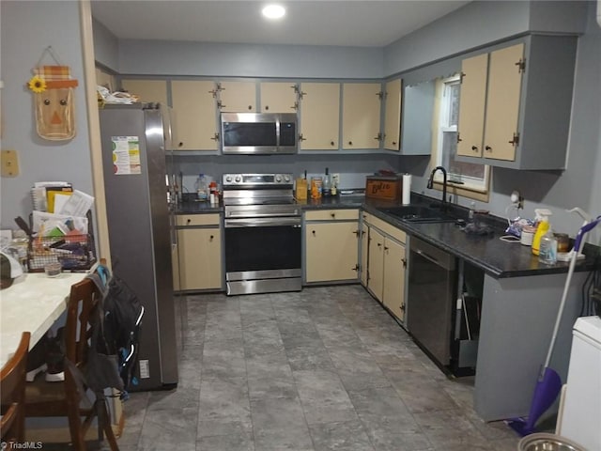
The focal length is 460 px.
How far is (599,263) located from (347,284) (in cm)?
260

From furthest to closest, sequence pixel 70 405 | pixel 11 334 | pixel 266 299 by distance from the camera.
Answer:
pixel 266 299 → pixel 70 405 → pixel 11 334

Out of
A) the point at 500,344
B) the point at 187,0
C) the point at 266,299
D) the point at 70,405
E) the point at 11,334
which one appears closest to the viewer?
the point at 11,334

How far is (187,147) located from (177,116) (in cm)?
32

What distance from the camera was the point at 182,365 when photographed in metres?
3.17

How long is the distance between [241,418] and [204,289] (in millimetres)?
2075

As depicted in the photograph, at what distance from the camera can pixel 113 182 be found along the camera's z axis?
2.56 metres

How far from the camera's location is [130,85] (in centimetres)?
443

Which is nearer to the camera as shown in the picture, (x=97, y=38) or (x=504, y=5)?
(x=504, y=5)

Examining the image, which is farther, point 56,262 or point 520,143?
point 520,143

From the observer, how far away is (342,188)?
17.3ft

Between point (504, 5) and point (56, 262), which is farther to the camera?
point (504, 5)

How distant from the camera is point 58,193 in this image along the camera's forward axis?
2.12 meters

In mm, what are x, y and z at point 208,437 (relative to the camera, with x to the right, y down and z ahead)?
(-491, 1124, 2426)

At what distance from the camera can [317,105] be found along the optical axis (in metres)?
4.74

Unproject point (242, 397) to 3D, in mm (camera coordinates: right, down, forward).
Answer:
(-353, 1052, 2791)

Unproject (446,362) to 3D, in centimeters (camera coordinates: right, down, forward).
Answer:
(97, 91, 303)

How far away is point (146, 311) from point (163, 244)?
415mm

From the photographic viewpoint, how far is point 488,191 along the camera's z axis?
3484 millimetres

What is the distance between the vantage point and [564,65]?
8.85 ft

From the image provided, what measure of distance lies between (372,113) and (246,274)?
7.07 feet

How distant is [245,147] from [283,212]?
0.79 m

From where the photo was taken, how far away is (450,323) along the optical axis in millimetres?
2947
